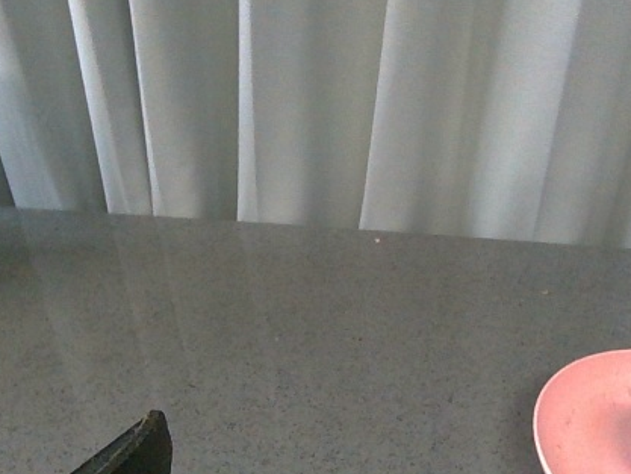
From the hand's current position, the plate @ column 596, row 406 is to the right.
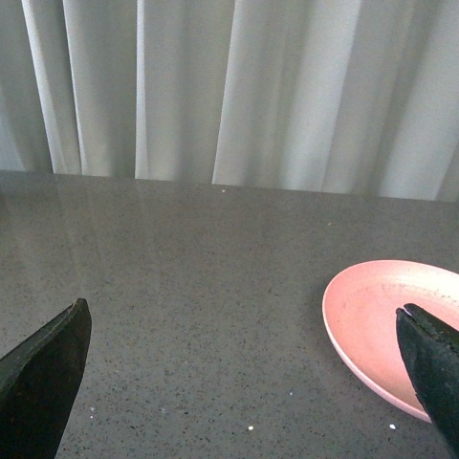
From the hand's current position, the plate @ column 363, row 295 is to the right.
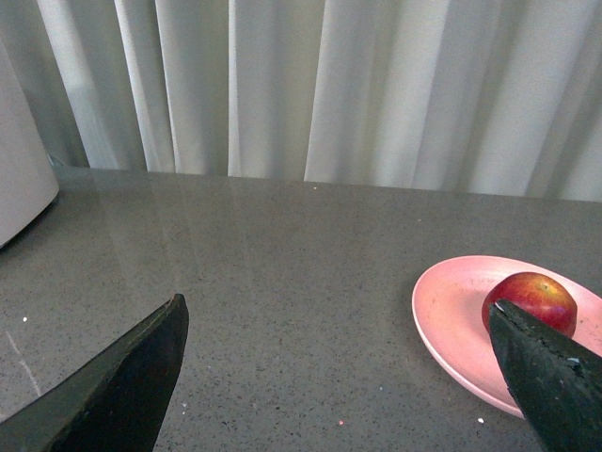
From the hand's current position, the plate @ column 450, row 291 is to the right.
